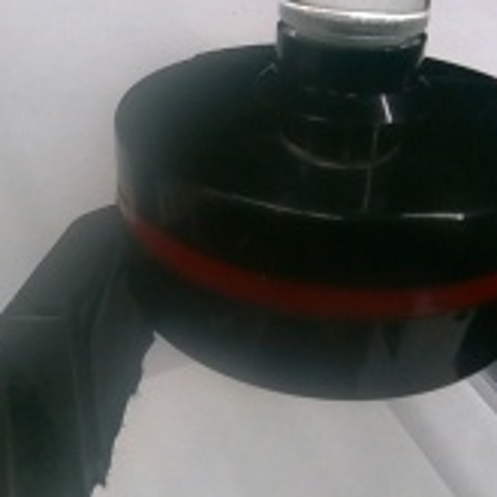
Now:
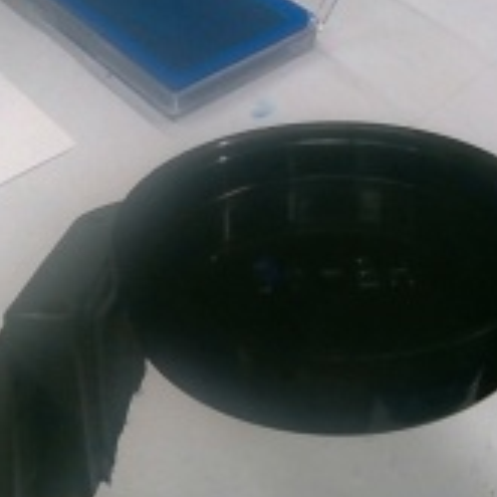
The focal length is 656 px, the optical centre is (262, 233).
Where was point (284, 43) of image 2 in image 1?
out of view
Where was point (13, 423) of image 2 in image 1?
on the gripper
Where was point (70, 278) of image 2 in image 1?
on the gripper
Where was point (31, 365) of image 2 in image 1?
on the gripper
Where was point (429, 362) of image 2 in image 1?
on the gripper
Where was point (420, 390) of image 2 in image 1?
on the gripper
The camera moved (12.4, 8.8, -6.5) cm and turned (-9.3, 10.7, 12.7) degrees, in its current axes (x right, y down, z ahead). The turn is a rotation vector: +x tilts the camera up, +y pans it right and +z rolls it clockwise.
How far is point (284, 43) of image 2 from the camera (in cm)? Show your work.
In image 1: out of view, so can't triangulate
Depth by eye: about 28.5 cm
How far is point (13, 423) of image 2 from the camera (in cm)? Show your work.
In image 1: it moves with the camera, so can't triangulate
Depth by eye: about 6.4 cm
